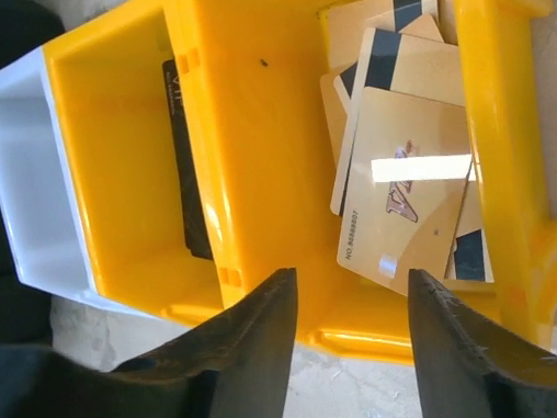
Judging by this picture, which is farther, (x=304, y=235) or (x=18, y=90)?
(x=18, y=90)

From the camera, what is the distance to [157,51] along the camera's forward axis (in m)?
0.264

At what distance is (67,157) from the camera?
278 mm

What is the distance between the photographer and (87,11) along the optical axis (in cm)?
38.7

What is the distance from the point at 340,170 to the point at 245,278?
0.204 feet

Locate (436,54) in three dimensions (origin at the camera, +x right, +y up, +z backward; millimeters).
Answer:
(61, 60, -175)

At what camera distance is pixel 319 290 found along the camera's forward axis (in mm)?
225

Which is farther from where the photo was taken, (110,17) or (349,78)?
(110,17)

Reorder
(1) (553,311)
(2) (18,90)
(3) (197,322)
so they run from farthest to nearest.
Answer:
(2) (18,90), (3) (197,322), (1) (553,311)

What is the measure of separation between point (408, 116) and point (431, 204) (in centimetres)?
3.7

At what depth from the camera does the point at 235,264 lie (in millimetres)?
198

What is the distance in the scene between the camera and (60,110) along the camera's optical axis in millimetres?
271

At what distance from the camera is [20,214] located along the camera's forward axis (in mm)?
372

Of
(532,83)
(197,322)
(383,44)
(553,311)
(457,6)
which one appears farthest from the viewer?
(197,322)

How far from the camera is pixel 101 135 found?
0.282 metres

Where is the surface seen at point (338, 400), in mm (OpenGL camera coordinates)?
(37, -117, -291)

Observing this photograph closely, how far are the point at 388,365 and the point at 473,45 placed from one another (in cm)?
19.2

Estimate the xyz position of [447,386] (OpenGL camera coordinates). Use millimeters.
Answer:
(29, -30, -78)

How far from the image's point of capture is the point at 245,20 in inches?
7.71

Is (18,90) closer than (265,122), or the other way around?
(265,122)

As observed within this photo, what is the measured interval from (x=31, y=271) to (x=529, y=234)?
351 millimetres

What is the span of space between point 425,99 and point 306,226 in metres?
0.077

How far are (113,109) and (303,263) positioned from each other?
0.487 feet
